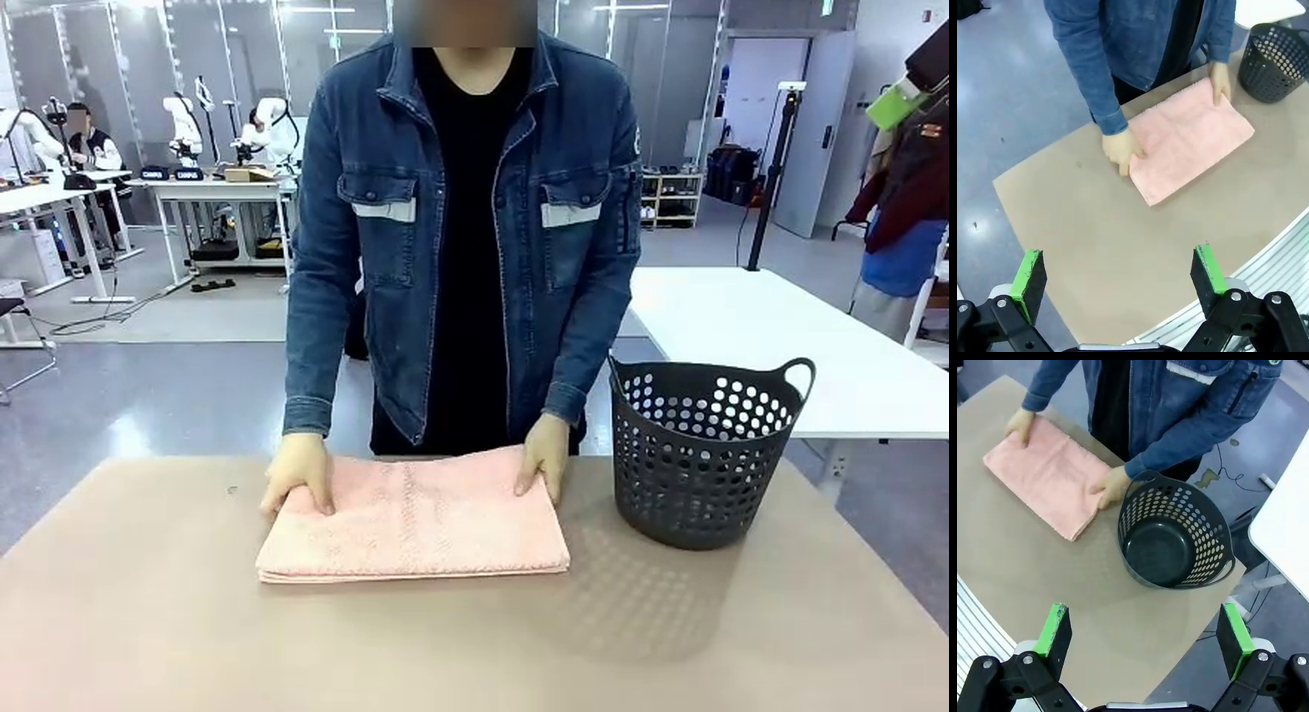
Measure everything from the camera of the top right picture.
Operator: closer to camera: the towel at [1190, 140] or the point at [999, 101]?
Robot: towel at [1190, 140]
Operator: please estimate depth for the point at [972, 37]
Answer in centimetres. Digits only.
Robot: 200.9
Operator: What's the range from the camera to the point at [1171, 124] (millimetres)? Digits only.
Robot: 765
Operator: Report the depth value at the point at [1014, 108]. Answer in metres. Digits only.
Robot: 1.780
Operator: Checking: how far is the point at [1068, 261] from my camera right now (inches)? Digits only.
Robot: 26.7
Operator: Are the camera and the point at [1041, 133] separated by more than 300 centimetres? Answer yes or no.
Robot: no
